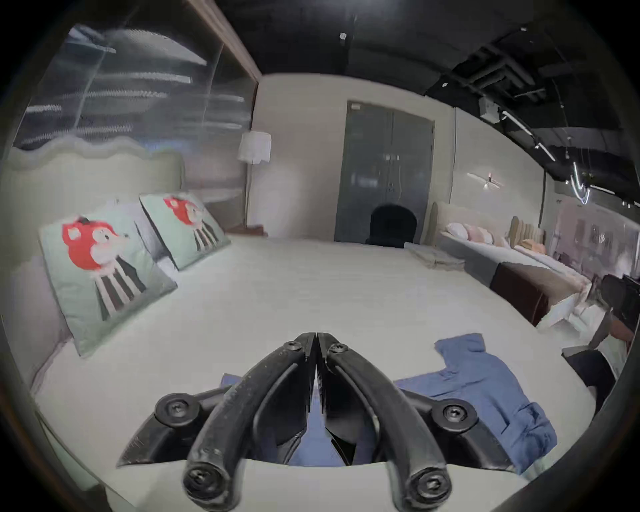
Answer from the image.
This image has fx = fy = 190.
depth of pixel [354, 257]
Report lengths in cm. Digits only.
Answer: 98.7
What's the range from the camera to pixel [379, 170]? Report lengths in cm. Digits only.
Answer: 251.1
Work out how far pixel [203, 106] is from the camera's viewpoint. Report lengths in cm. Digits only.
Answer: 114.2
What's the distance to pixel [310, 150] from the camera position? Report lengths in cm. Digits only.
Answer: 241.1
